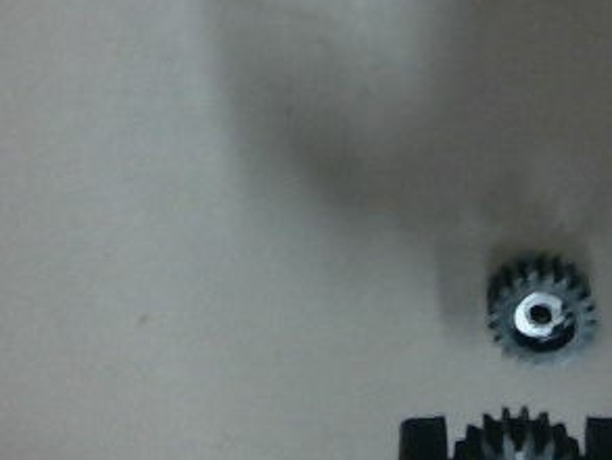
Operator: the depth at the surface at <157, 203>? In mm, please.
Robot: Approximately 198 millimeters.
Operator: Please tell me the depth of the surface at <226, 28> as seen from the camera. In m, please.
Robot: The surface at <226, 28> sits about 0.183 meters away.
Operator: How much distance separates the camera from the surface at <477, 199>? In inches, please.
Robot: About 7.4 inches.
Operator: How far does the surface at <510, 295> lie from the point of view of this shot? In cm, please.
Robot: I'd estimate 18.9 centimeters.
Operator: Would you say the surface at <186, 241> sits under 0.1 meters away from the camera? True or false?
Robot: false
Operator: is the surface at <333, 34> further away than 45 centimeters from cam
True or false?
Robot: false
